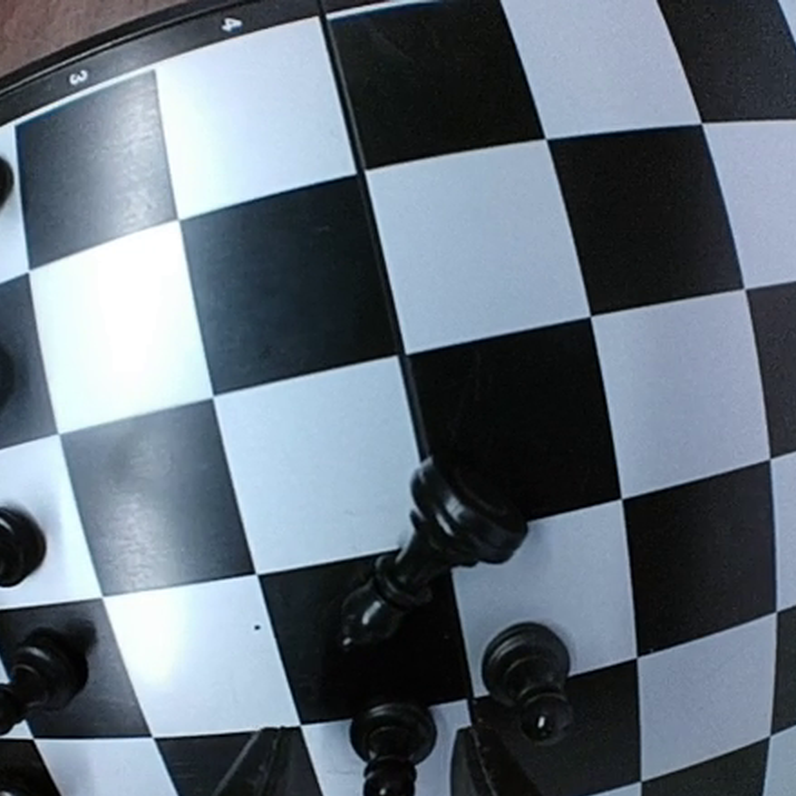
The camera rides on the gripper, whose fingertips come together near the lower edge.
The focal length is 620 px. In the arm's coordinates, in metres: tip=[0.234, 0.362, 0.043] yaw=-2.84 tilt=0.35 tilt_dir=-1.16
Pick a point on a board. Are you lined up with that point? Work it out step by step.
Board: pixel (602, 252)
Going straight down, the gripper lands at: (374, 759)
Gap right in the image ≈ 0.041 m
Gap up in the image ≈ 0.084 m
Image right, in the arm's axes = (cos(yaw), sin(yaw)) = (cos(-2.84), sin(-2.84)) = (-0.955, -0.297)
Image up, in the arm's axes = (-sin(yaw), cos(yaw)) = (0.297, -0.955)
Move = gap right × image right + gap up × image up = 0.041 × (-0.955, -0.297) + 0.084 × (0.297, -0.955) = (-0.014, -0.092) m
New position = tip + move = (0.234, 0.362) + (-0.014, -0.092) = (0.220, 0.270) m
Distance to move = √((-0.014)² + (-0.092)²) = 0.093 m
Lined up (within 0.02 m)? 0.093 ≥ 0.02, so no
